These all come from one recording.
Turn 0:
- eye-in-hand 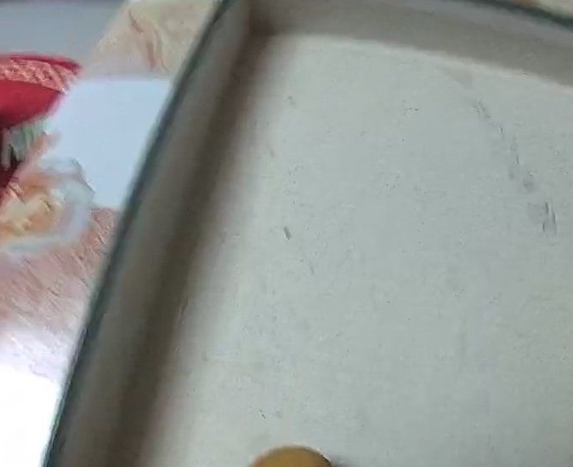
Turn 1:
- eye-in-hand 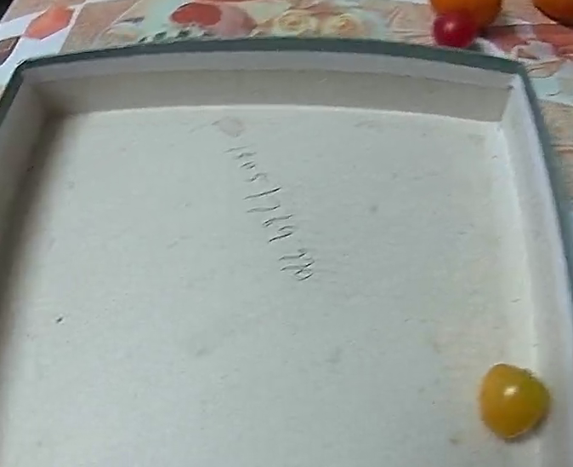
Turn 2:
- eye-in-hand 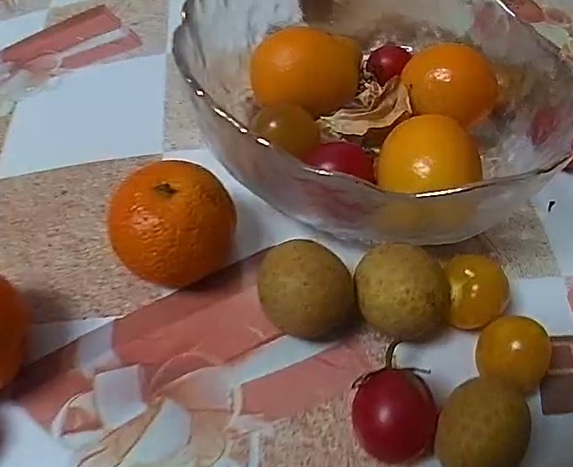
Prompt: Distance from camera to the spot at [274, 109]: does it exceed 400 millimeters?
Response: No

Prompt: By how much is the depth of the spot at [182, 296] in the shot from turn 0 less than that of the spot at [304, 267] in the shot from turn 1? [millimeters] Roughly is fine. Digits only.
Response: 24

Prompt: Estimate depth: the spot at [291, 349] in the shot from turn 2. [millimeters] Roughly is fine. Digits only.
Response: 146

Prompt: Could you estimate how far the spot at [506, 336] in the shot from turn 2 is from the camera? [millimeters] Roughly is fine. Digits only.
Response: 130

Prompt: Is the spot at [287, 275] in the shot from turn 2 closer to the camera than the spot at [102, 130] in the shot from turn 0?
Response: Yes

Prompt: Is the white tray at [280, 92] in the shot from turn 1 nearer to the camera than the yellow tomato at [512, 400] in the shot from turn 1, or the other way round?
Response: yellow tomato

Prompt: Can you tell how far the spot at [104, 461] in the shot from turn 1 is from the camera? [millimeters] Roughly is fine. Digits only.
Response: 148

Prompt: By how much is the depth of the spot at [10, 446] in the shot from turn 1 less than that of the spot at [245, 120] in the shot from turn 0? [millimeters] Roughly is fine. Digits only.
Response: 40

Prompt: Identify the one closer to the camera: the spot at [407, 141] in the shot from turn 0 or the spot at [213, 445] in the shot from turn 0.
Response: spot at [213, 445] in the shot from turn 0

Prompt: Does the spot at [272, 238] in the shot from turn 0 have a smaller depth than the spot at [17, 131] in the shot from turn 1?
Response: Yes

